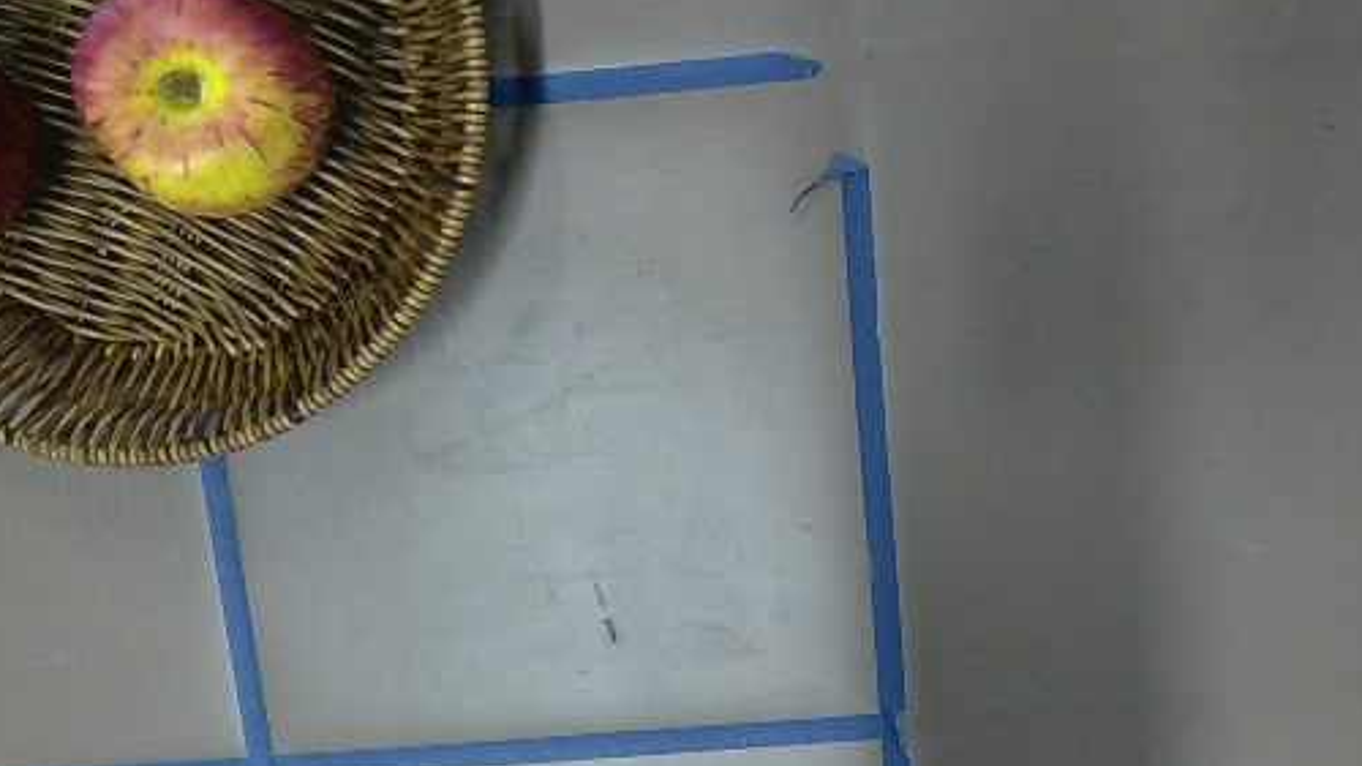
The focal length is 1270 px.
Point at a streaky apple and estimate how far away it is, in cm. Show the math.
Location: (202, 91)
Edge pixels: (109, 155), (300, 28)
Apparent span = √((300 − 109)² + (155 − 28)²) = 229 px
True span ≈ 6.5 cm
Depth = focal length × true span / apparent span = 1270 × 6.5 / 229 = 36.0 cm
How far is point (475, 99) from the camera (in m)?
0.393
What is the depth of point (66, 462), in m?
0.460
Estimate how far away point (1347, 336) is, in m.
0.442
